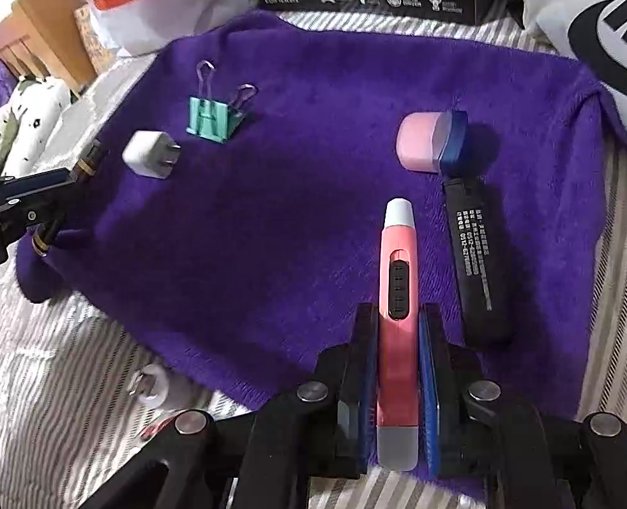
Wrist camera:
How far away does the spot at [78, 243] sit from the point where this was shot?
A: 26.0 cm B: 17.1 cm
A: 26.0 cm
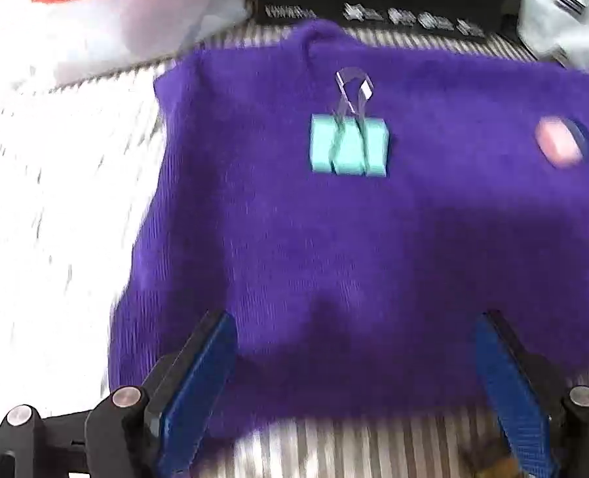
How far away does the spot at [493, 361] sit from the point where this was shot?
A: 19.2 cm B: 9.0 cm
B: 9.0 cm
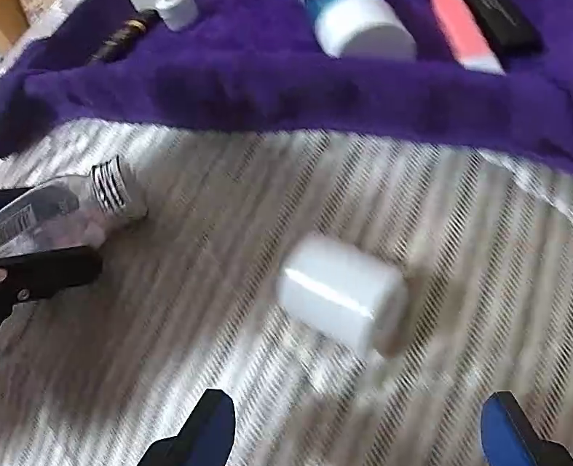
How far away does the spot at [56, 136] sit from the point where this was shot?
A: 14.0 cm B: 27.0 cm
B: 27.0 cm
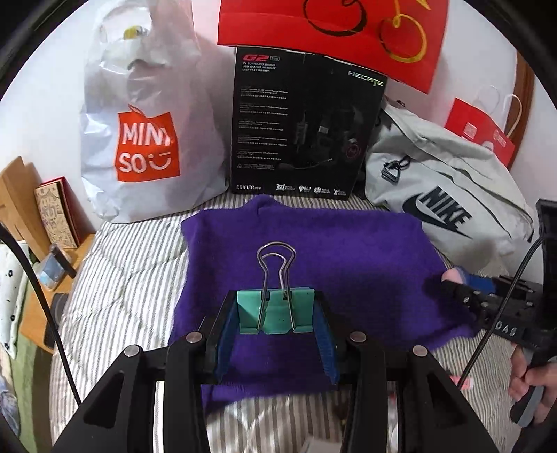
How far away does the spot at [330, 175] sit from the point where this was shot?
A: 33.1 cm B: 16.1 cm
A: 33.1 cm
